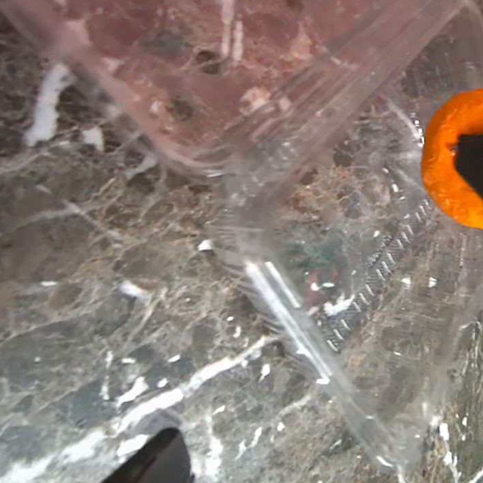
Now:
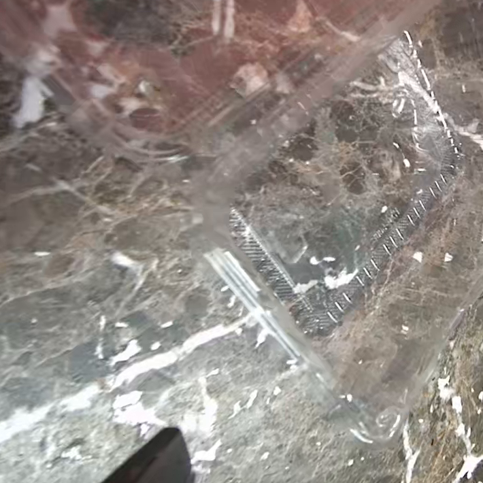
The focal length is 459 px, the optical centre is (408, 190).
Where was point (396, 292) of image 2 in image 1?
[388, 317]
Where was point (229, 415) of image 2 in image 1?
[234, 456]
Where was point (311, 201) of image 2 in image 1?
[312, 226]
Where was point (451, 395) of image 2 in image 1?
[439, 422]
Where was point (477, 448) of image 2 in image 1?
[463, 477]
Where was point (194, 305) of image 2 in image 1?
[202, 336]
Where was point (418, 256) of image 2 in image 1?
[407, 281]
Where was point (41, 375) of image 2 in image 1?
[42, 422]
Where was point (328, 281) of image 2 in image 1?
[328, 307]
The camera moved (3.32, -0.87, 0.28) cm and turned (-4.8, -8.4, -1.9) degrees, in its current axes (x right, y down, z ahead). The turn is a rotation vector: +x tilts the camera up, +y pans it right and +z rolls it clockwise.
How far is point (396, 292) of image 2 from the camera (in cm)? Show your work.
Same point in image 1: (388, 317)
Lens distortion: small, but non-square pixels can throw off triangulation
Depth ≈ 26.6 cm
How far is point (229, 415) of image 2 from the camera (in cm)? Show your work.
Same point in image 1: (234, 456)
Lens distortion: small, but non-square pixels can throw off triangulation
Depth ≈ 20.1 cm
